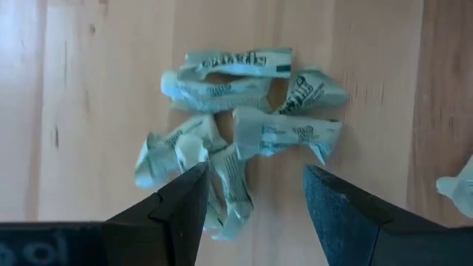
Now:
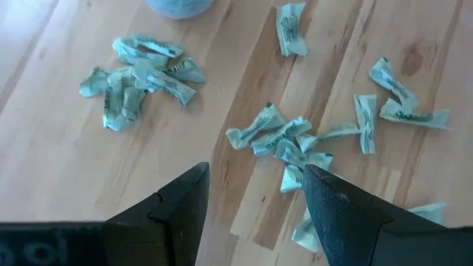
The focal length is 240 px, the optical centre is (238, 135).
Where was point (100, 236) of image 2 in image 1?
on the gripper
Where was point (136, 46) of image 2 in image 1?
[204, 78]
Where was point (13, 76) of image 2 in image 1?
[31, 187]
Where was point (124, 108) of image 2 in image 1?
[229, 200]
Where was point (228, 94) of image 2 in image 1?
[402, 110]
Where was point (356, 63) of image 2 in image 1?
out of view
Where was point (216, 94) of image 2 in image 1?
[379, 117]
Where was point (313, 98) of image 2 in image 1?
out of view
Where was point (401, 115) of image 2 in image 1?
out of view
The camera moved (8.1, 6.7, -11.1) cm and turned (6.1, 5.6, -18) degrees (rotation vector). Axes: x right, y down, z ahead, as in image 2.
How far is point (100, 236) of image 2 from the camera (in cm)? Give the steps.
Same point in image 1: it moves with the camera, so can't triangulate
Depth: about 3.5 cm
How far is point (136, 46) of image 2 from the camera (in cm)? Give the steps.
Same point in image 1: (204, 78)
Lens distortion: small
Without the rotation = (204, 78) rotated by (-6.1, -5.6, 18) degrees = (196, 92)
Parallax in x = 196 - 136 = 60 px
Pixels from centre = 196 - 238 = -42 px
Depth = (focal length * move right - pixels from centre * move ahead) / parallax = (240 * 8.1 - (-42) * (-11.1)) / 60 = (1944 - 466.2) / 60 = 1477.8 / 60 = 24.6 cm
